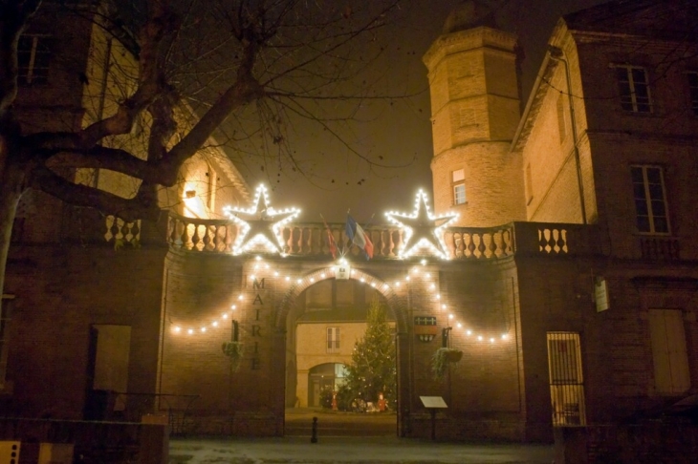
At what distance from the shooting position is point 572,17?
18.5 m

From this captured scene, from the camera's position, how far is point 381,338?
34.7 metres

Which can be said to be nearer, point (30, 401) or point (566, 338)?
point (30, 401)

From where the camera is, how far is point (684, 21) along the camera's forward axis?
19.1m

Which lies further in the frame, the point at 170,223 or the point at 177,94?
the point at 170,223

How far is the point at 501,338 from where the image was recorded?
56.4 feet

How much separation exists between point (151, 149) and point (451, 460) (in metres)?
8.48

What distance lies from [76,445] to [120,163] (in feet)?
14.8

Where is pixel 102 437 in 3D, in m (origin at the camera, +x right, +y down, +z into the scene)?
(-3.94, 3.29, 9.89)

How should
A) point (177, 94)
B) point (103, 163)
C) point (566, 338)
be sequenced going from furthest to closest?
point (566, 338) > point (177, 94) > point (103, 163)

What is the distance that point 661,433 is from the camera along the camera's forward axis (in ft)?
35.6

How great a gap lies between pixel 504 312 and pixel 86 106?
502 inches

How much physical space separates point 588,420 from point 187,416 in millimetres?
10413

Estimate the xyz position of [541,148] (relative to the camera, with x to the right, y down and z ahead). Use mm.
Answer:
(6965, -3024, 22359)

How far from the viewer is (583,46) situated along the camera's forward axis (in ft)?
60.5

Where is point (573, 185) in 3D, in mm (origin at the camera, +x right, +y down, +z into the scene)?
(6825, -1412, 18828)

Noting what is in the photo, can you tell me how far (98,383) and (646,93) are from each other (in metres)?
19.5

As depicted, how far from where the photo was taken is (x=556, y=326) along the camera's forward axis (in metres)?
16.6

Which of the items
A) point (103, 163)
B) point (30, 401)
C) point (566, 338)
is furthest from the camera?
point (566, 338)

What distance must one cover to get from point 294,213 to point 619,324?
930 cm

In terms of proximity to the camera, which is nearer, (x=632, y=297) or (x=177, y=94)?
(x=177, y=94)

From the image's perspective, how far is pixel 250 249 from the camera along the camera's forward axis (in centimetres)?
1730

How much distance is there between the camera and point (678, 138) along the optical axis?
17969 mm
